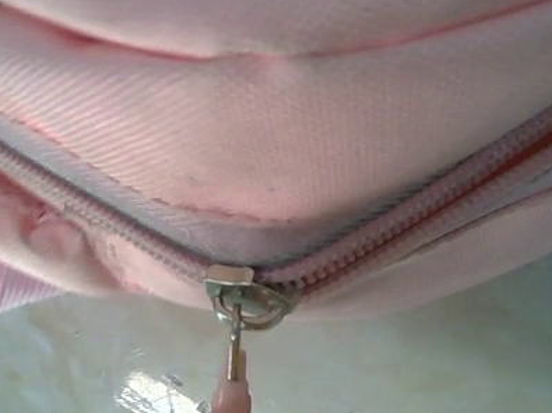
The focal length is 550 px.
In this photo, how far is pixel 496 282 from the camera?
6.82 inches

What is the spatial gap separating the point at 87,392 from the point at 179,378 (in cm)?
4.4

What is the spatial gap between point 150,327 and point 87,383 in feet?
0.127

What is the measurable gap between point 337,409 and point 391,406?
0.018m

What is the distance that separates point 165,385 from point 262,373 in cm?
4.1

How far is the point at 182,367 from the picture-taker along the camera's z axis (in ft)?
0.666

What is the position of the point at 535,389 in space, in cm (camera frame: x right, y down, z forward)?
(7.7, 5.5, 16.6)

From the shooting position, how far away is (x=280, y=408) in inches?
7.45

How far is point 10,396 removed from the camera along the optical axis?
22.8 cm

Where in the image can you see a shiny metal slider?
[246,290]

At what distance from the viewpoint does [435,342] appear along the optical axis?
176 mm

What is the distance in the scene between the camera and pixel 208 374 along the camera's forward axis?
0.199m

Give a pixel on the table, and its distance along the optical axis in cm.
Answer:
(500,392), 16.9 cm

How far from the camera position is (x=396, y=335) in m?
0.181

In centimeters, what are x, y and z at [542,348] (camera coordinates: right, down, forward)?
(7.9, 4.2, 16.7)

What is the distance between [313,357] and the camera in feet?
0.616
